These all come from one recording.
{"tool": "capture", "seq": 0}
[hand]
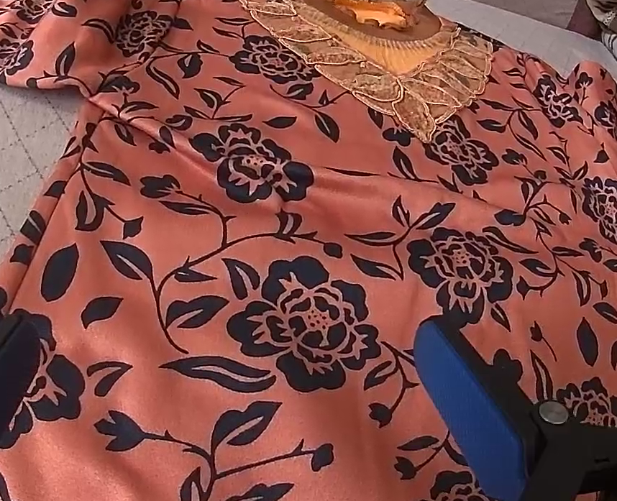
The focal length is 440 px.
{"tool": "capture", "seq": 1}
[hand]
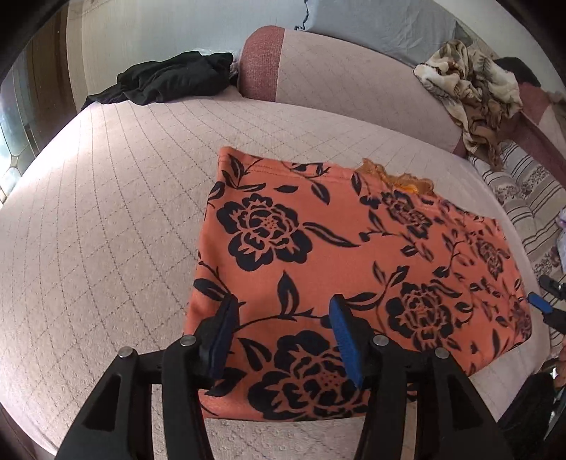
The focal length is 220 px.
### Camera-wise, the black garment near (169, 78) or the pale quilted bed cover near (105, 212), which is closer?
The pale quilted bed cover.

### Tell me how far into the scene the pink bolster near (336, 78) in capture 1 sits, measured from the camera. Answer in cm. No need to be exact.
Approx. 42 centimetres.

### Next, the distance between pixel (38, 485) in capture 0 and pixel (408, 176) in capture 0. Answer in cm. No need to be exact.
Approx. 29 centimetres.

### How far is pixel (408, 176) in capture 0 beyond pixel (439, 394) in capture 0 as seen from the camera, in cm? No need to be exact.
Approx. 20 centimetres.

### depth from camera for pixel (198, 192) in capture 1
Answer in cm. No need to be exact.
Approx. 23 centimetres.

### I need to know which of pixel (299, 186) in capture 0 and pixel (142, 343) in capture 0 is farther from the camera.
Pixel (299, 186) in capture 0.

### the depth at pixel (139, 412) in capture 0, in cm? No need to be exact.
Approx. 18 centimetres.

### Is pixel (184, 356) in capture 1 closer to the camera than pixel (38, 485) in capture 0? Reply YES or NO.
YES.

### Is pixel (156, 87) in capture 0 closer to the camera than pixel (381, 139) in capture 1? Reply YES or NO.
YES.

